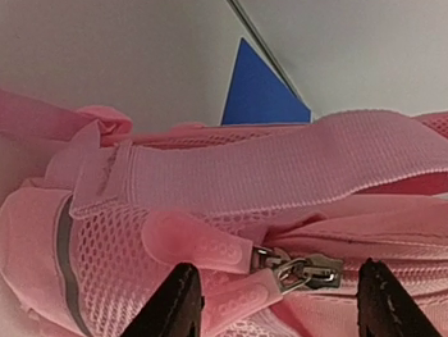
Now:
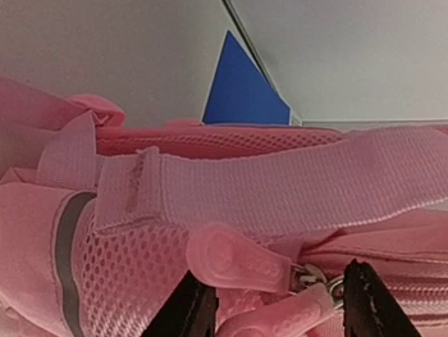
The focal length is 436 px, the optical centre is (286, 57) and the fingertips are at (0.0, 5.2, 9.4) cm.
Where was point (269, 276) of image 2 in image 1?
[225, 256]
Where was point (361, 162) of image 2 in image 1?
[319, 145]
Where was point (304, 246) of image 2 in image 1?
[271, 230]
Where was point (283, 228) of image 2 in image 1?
[240, 210]
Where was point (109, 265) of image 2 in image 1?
[92, 252]
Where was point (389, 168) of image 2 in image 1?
[344, 150]
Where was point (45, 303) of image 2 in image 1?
[52, 295]
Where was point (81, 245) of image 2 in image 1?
[77, 238]
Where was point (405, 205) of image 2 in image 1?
[357, 184]
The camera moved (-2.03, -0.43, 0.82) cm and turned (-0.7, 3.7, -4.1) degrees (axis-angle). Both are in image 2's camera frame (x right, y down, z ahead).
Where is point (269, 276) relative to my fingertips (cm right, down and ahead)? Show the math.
In image 1: (225, 256)
Lens distortion: noticeable, but triangulation still works here
With the camera's turn undone = (225, 256) rotated by (0.7, -3.7, 4.1) degrees = (182, 246)
Disparity in x = 182 - 269 = -87 px
Pixels from centre = 182 - 286 = -104 px
Depth = (focal length * move right - pixels from centre * move ahead) / disparity = (436 * (-2.03) - (-104) * 0.82) / (-87) = (-885.08 - (-85.28)) / (-87) = -799.8 / (-87) = 9.2 cm
Right of the camera ~ -0.4 cm
Down from the camera ~ 5.0 cm
From the fingertips = (right, down, depth) - fingertips = (-0.4, 5.0, 9.2) - (0.0, 5.2, 9.4) = (-0.4, -0.2, -0.2) cm
Would closing now pinch that exact spot? yes
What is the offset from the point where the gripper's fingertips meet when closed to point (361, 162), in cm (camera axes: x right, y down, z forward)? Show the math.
In image 1: (319, 145)
Lens distortion: small
With the camera's turn undone = (319, 145) rotated by (0.7, -3.7, 4.1) degrees = (285, 140)
Disparity in x = 285 - 361 = -76 px
Pixels from centre = 285 - 286 = -1 px
Depth = (focal length * move right - pixels from centre * move ahead) / disparity = (436 * (-2.03) - (-1) * 0.82) / (-76) = (-885.08 - (-0.82)) / (-76) = -884.26 / (-76) = 11.6 cm
Right of the camera = (x - centre x) * depth / focal length = (361 - 286) * 11.6 / 436 = 2.0 cm
Down from the camera = (y - centre y) * depth / focal length = (162 - 57) * 11.6 / 436 = 2.8 cm
From the fingertips = (right, down, depth) - fingertips = (2.0, 2.8, 11.6) - (0.0, 5.2, 9.4) = (2.0, -2.4, 2.2) cm
Would closing now pinch that exact spot? no
